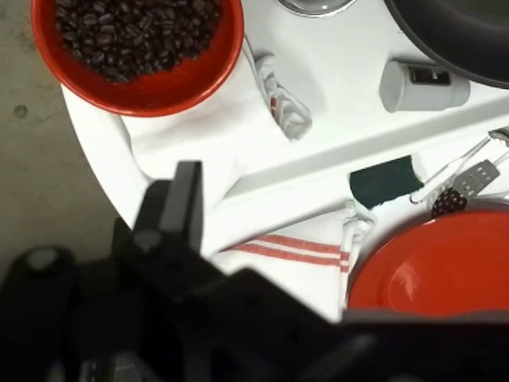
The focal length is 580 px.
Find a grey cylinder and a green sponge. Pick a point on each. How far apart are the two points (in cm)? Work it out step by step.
Grey cylinder: at (423, 86), depth ~ 49.8 cm
Green sponge: at (383, 182), depth ~ 57.2 cm
Difference across the image ~ 9.2 cm
Depth difference = 57.2 - 49.8 = 7.4 cm
Distance = sqrt(difference across the image**2 + depth difference**2) = sqrt(9.2**2 + 7.4**2) = 11.8 cm
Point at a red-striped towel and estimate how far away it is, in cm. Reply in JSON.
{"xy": [292, 250], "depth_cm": 61.4}
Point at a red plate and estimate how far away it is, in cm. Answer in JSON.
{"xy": [455, 266], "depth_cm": 64.2}
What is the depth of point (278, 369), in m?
0.080
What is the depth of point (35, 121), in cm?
140.2
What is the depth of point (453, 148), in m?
0.577
